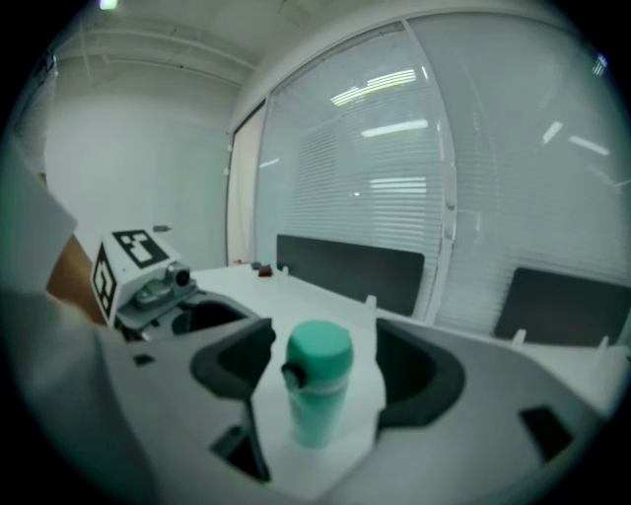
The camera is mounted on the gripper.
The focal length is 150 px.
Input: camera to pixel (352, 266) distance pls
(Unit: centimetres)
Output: 59.9 centimetres
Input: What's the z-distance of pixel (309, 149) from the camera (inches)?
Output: 29.7 inches
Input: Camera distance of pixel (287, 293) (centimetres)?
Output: 66.2 centimetres
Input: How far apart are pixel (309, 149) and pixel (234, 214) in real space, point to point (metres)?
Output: 1.825 metres
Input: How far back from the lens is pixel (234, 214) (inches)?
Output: 82.0 inches
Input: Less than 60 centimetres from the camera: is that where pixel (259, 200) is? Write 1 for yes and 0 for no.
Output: 0
